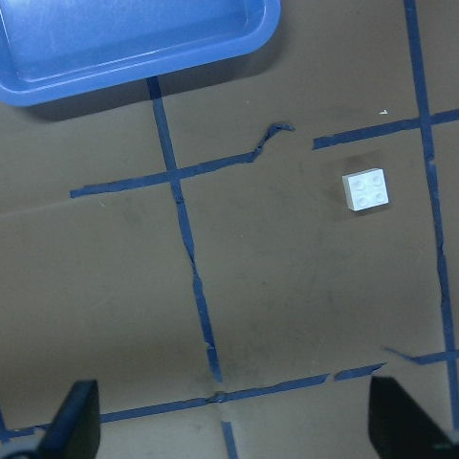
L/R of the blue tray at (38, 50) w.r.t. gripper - Left.
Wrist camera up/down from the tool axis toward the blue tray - Up.
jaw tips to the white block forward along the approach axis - 10.0 inches.
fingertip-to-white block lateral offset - Right 5.5 inches.
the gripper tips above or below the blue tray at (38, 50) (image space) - Below.
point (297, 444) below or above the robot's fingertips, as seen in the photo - Below.
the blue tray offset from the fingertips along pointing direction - 10.6 inches.
